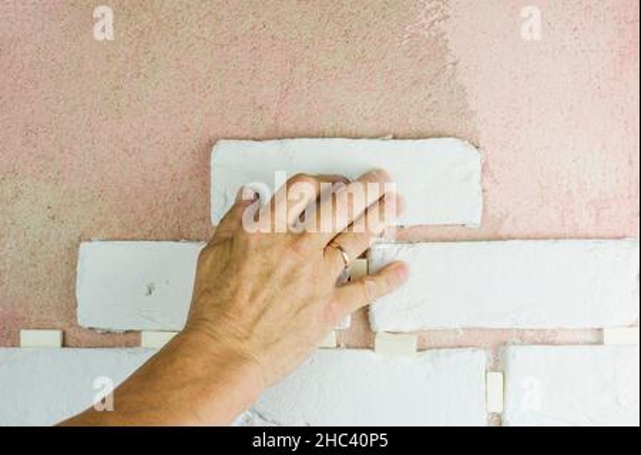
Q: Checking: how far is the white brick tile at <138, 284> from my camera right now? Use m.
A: The white brick tile at <138, 284> sits about 0.670 m away.
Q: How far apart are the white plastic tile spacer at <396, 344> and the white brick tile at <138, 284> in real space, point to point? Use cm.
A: Estimated: 19.2 cm.
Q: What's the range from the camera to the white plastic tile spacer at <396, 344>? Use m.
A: Looks like 0.665 m.
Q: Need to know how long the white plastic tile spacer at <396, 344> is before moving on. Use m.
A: Estimated 0.030 m.
